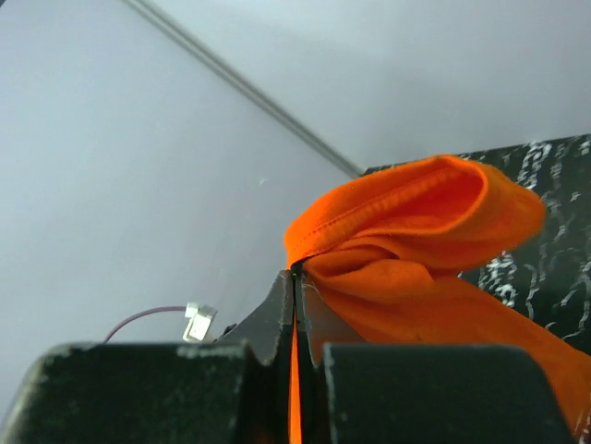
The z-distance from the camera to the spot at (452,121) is 777 mm.
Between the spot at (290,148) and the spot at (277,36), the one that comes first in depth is the spot at (277,36).
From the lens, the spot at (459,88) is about 681 mm away.
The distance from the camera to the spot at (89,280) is 814 mm.
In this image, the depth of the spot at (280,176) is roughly 1046 mm.
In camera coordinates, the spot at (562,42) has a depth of 520 mm.
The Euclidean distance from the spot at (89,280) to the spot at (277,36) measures 680 mm.
